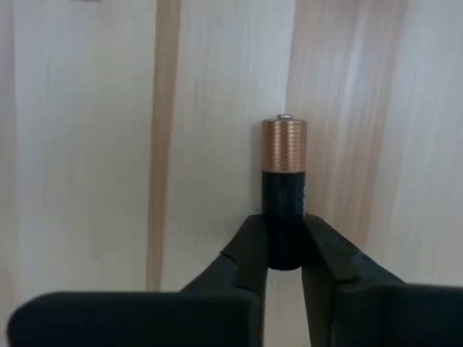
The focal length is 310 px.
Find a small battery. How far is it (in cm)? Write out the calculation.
Pixel: (285, 129)
Edges: (261, 191), (304, 192)
Size in pixels = √((304 - 261)² + (192 - 191)²) = 43 px
Real size ≈ 1.3 cm
Depth = focal length · real size / size in pixels = 310 · 1.3 / 43 = 9.4 cm
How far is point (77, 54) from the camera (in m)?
0.09
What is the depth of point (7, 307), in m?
0.10
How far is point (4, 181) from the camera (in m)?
0.10
